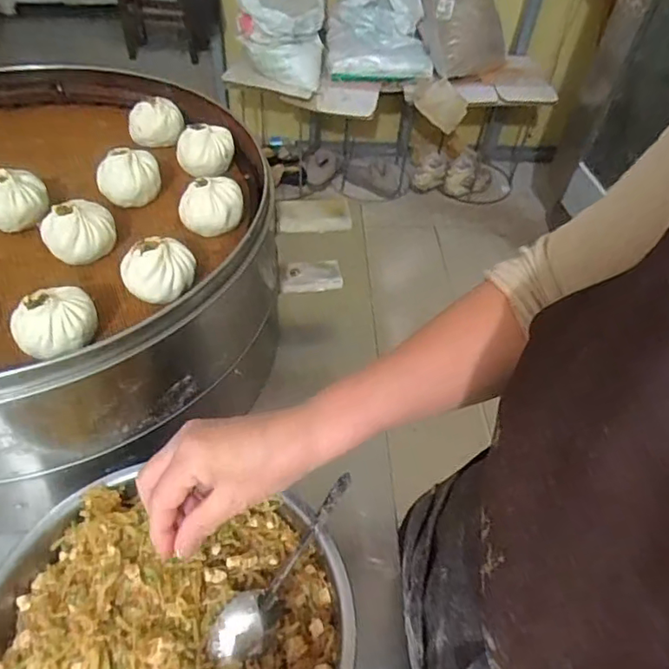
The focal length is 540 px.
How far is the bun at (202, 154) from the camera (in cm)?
57.8
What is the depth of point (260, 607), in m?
0.396
